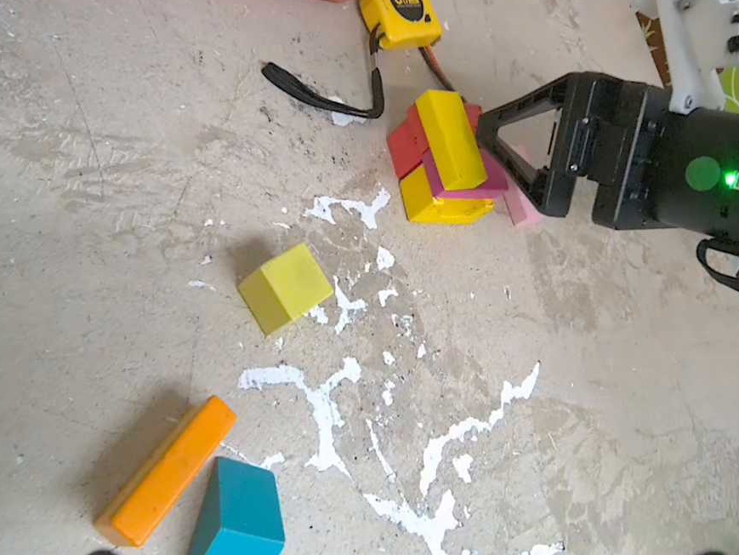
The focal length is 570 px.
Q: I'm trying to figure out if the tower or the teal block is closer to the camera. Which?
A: teal block
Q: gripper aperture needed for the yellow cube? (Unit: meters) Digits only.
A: 0.030
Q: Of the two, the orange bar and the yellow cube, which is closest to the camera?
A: orange bar
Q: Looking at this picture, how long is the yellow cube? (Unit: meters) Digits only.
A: 0.041
